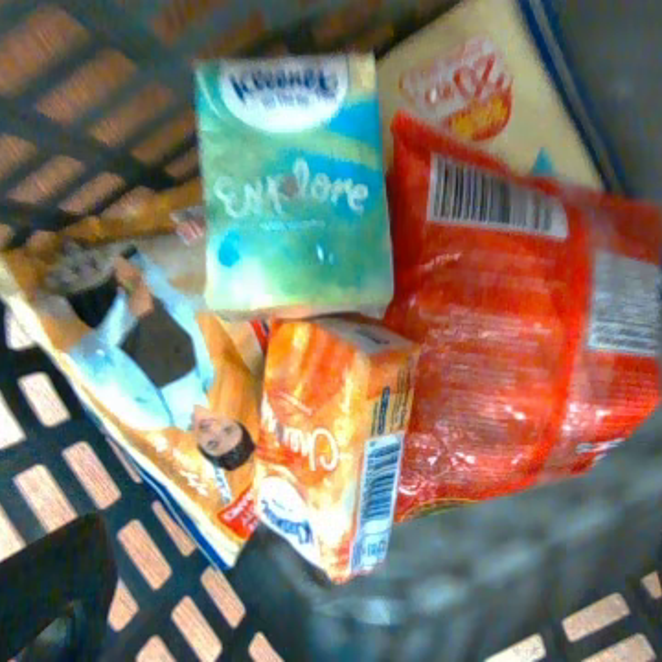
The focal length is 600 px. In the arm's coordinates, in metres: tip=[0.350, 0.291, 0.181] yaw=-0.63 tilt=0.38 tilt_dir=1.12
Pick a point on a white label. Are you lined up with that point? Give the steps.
White label: pixel (624, 302)
Where the gripper would land: (408, 422)
Error right in the picture ≈ 0.066 m
Error up in the picture ≈ 0.037 m
Picture right, in the arm's axes = (cos(yaw), sin(yaw)) = (cos(-0.63), sin(-0.63)) = (0.808, -0.589)
Picture up, in the arm's axes = (-sin(yaw), cos(yaw)) = (0.589, 0.808)
Move = error right * picture right + error up * picture up = 0.066 * (0.808, -0.589) + 0.037 * (0.589, 0.808) = (0.075, -0.009) m
New position = tip + move = (0.350, 0.291) + (0.075, -0.009) = (0.425, 0.282) m
Distance to move = sqrt(0.075^2 + (-0.009)^2) = 0.076 m
Lined up (within 0.02 m)? 0.076 >= 0.02, so no
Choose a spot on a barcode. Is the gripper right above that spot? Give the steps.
Barcode: pixel (473, 199)
Where the gripper would land: (408, 422)
Error right in the picture ≈ 0.018 m
Error up in the picture ≈ 0.067 m
Picture right, in the arm's axes = (cos(yaw), sin(yaw)) = (cos(-0.63), sin(-0.63)) = (0.808, -0.589)
Picture up, in the arm's axes = (-sin(yaw), cos(yaw)) = (0.589, 0.808)
Move = error right * picture right + error up * picture up = 0.018 * (0.808, -0.589) + 0.067 * (0.589, 0.808) = (0.054, 0.044) m
New position = tip + move = (0.350, 0.291) + (0.054, 0.044) = (0.404, 0.335) m
Distance to move = sqrt(0.054^2 + 0.044^2) = 0.070 m
Lined up (within 0.02 m)? 0.070 >= 0.02, so no
